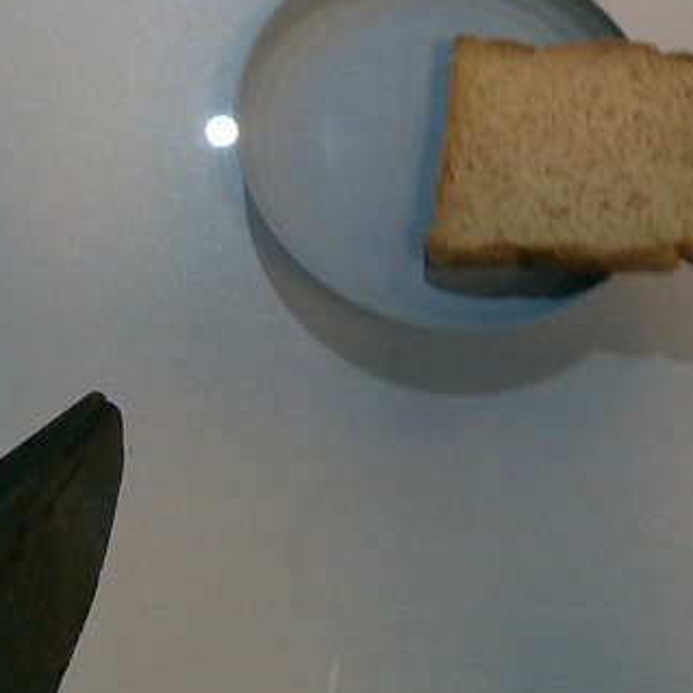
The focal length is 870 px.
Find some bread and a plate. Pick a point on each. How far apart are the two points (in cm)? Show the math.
Bread: pixel (596, 157), depth ≈ 37.4 cm
Plate: pixel (333, 116), depth ≈ 40.1 cm
Offset across the image ≈ 11.7 cm
Depth offset = 40.1 - 37.4 = 2.7 cm
Distance = sqrt(offset across the image^2 + depth offset^2) = sqrt(11.7^2 + 2.7^2) = 12.0 cm
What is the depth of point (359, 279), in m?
0.374
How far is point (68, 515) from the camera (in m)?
0.085
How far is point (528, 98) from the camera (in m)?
0.388
